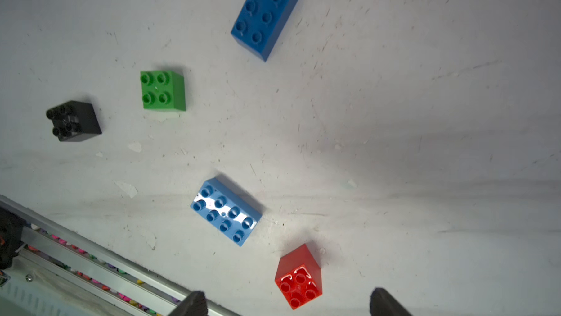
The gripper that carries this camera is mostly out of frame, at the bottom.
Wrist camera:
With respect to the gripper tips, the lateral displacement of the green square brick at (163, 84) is 4.6 inches to the left.
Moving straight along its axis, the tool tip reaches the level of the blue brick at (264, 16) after 6.0 inches.
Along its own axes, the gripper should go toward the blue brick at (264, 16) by 0.8 inches to the left and 4.9 inches up.
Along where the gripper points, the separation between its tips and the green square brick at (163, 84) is 5.8 inches.
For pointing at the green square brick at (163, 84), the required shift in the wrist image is up.
